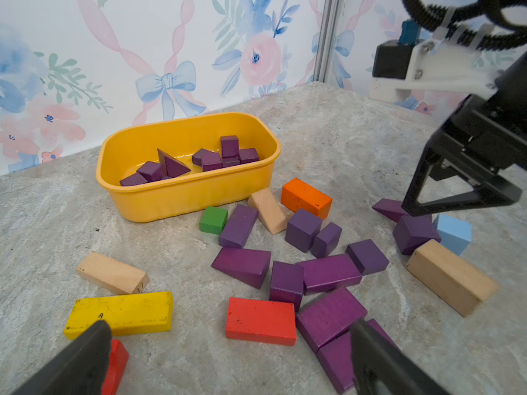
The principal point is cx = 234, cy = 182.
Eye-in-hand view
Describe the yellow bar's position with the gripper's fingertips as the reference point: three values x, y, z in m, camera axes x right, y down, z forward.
(-0.086, 0.056, 0.130)

